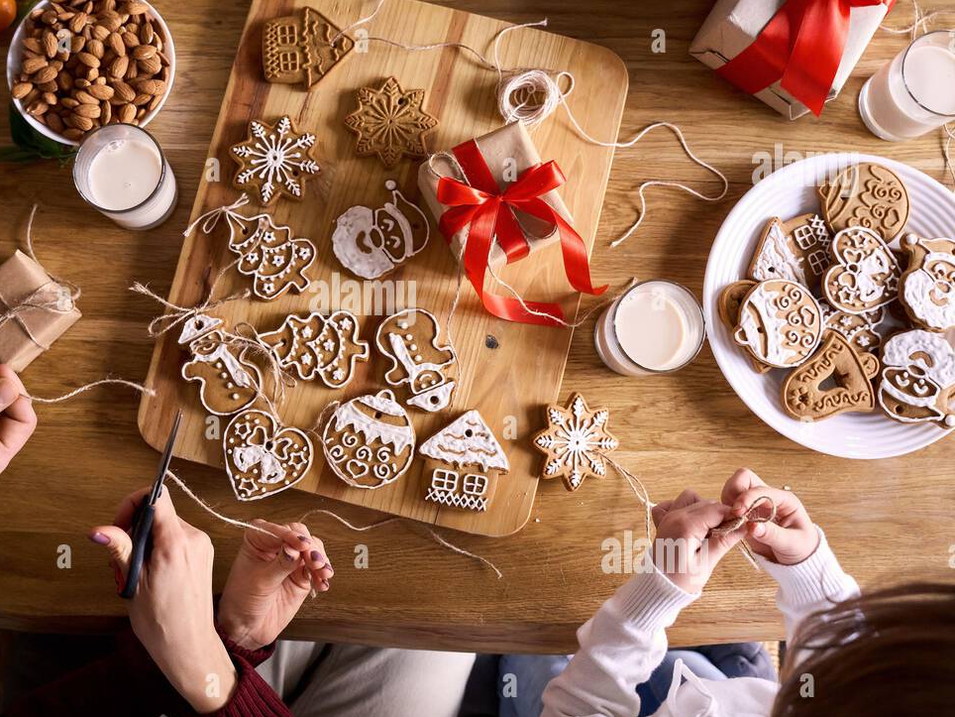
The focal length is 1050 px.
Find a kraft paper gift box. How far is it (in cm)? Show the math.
Position in the image: (498, 163)
Endpoints: (435, 156), (570, 223)
Size in pixels = √((570 − 435)² + (223 − 156)²) = 151 px
Real size ≈ 11.0 cm
Depth = focal length × real size ÷ size in pixels = 1050 × 11.0 ÷ 151 = 76.5 cm
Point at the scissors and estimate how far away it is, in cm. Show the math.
Position in the image: (147, 519)
Endpoints: (125, 598), (180, 411)
Size in pixels = √((180 − 125)² + (598 − 411)²) = 195 px
Real size ≈ 13.2 cm
Depth = focal length × real size ÷ size in pixels = 1050 × 13.2 ÷ 195 = 71.1 cm
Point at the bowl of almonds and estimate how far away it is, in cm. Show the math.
Position in the image: (90, 61)
Endpoints: (10, 91), (169, 32)
Size in pixels = √((169 − 10)² + (91 − 32)²) = 170 px
Real size ≈ 13.0 cm
Depth = focal length × real size ÷ size in pixels = 1050 × 13.0 ÷ 170 = 80.3 cm
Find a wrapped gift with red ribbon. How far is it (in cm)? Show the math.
Position in the image: (504, 215)
Endpoints: (464, 143), (564, 321)
Size in pixels = √((564 − 464)² + (321 − 143)²) = 204 px
Real size ≈ 14.8 cm
Depth = focal length × real size ÷ size in pixels = 1050 × 14.8 ÷ 204 = 76.2 cm
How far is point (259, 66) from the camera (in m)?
0.831
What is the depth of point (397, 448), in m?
0.792
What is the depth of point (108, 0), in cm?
80.1
